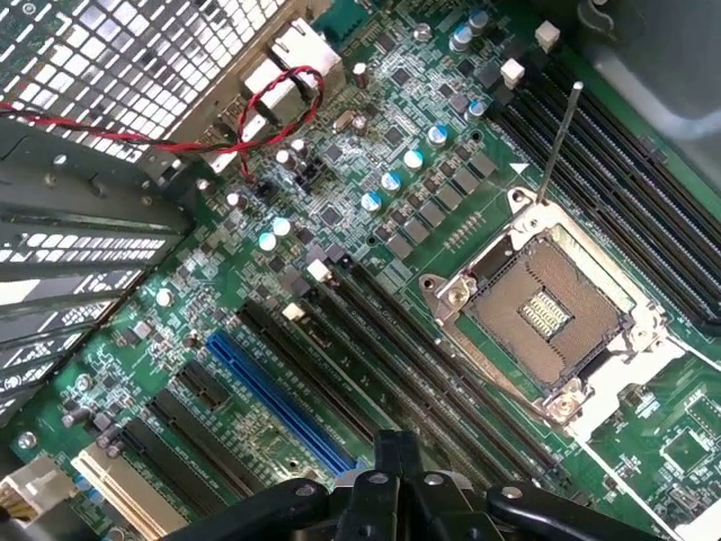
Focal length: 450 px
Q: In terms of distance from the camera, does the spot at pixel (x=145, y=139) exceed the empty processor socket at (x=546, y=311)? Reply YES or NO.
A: NO
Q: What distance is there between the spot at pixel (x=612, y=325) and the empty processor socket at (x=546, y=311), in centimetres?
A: 3.0
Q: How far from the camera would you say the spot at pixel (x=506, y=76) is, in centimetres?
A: 18.2
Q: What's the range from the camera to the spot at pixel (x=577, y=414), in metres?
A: 0.201
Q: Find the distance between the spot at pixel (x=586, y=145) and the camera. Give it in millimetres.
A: 196
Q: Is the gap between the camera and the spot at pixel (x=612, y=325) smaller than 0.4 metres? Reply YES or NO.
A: YES
